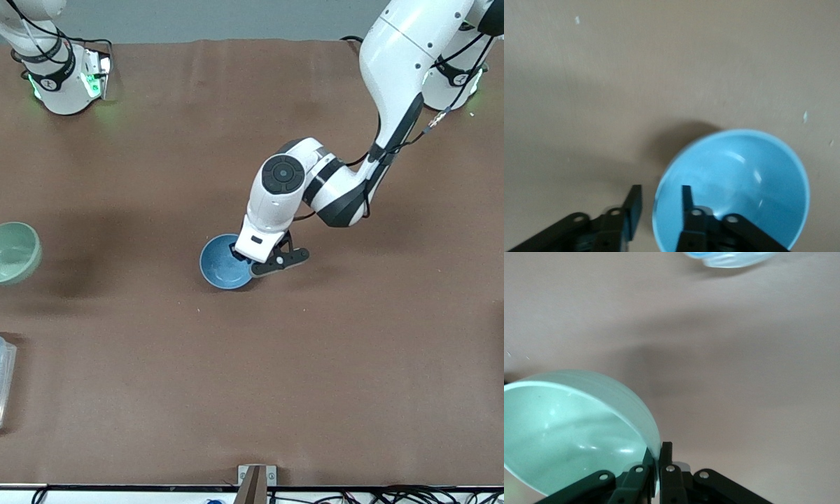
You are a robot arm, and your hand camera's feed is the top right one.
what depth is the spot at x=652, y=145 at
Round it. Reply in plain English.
The spot at x=652, y=145 appears at a camera distance of 20 cm.

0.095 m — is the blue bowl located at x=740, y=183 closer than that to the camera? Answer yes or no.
no

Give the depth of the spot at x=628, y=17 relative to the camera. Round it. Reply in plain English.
From where the picture was taken, the spot at x=628, y=17 is about 18 cm away.

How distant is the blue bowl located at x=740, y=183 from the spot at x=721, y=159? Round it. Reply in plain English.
The Euclidean distance from the spot at x=721, y=159 to the blue bowl located at x=740, y=183 measures 3 cm.

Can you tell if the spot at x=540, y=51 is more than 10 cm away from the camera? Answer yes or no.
yes

